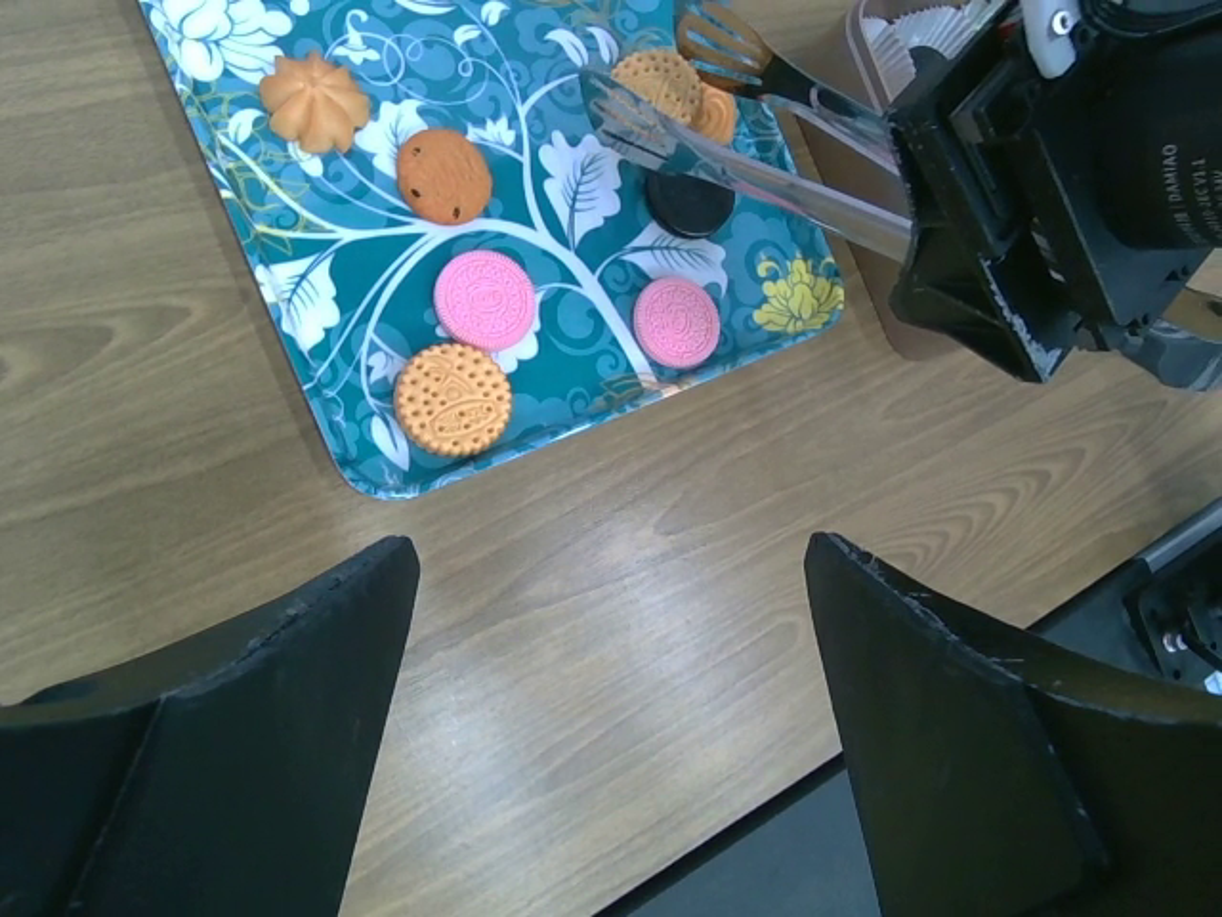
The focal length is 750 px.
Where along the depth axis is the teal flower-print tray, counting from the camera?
About 0.310 meters
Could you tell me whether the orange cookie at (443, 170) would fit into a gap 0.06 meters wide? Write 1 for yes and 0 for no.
1
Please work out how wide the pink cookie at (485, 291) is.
About 0.044 meters
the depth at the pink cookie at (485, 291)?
About 0.325 meters
